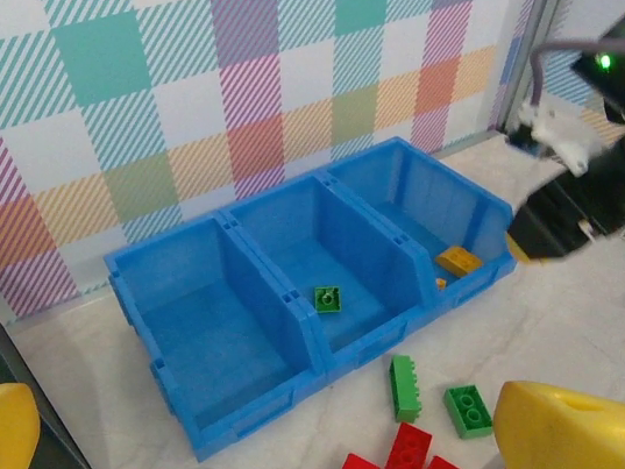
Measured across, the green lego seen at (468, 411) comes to 4 cm.
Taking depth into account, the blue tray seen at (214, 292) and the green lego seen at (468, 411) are 34 cm apart.
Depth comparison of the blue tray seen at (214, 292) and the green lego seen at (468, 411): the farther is the blue tray.
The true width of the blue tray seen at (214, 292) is 24 cm.
